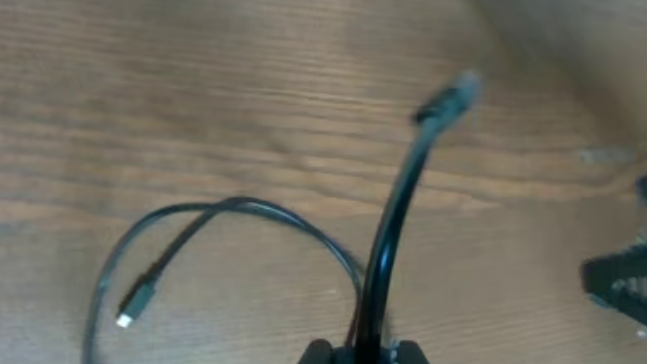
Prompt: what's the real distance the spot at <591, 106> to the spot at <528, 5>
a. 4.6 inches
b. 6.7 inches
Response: a

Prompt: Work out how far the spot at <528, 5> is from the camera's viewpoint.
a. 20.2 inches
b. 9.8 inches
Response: a

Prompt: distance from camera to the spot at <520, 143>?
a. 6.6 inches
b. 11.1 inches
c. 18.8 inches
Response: c

